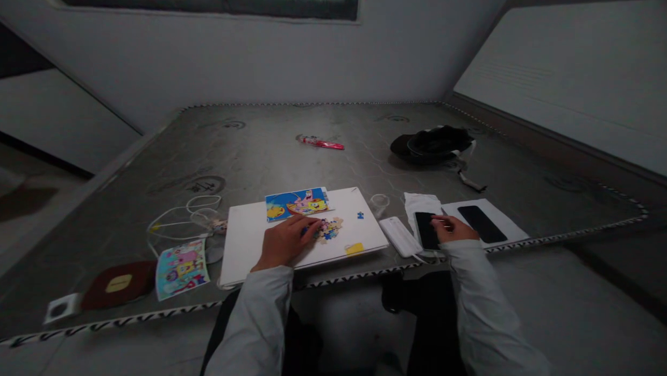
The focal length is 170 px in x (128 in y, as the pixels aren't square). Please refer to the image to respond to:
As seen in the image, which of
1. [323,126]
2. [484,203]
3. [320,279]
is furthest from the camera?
[323,126]

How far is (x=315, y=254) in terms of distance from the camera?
13.90 inches

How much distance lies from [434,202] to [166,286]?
2.714 ft

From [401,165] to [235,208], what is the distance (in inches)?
26.93

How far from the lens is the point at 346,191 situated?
1.553 feet

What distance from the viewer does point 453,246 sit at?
28.9 centimetres

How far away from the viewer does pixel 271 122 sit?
1.08m

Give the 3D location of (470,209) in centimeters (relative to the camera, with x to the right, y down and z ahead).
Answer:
(50.5, 10.2, 57.4)

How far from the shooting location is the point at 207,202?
1.962 feet

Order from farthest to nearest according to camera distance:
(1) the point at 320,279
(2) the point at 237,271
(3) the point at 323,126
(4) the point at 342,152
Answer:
(3) the point at 323,126, (4) the point at 342,152, (1) the point at 320,279, (2) the point at 237,271

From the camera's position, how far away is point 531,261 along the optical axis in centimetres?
91.9

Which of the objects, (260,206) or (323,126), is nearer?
(260,206)

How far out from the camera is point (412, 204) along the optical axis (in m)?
0.58

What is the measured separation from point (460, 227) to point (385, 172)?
1.481 ft

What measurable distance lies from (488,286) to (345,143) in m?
0.85

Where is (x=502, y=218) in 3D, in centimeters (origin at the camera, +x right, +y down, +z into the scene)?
(59.4, 14.0, 53.9)

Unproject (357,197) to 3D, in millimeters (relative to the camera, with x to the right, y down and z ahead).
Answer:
(68, 34, 460)

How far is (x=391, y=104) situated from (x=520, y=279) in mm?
1813

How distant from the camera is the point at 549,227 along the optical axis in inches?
21.00

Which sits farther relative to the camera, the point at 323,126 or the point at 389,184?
the point at 323,126

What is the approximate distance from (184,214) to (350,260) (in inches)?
22.30

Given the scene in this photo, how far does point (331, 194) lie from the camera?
46.7 cm

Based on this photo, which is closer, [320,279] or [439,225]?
[439,225]
